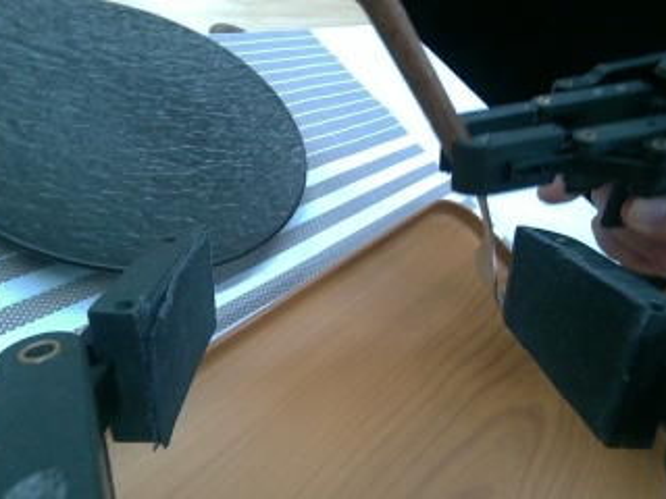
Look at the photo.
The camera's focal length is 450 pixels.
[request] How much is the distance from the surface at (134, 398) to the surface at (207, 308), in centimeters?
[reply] roughly 2.7 cm
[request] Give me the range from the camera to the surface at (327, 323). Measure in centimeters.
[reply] roughly 25.1 cm
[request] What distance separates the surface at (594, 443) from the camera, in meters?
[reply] roughly 0.294 m
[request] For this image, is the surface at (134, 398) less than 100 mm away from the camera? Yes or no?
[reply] yes
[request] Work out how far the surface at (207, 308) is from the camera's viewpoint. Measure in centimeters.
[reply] roughly 9.4 cm
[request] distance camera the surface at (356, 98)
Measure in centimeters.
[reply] roughly 41.3 cm
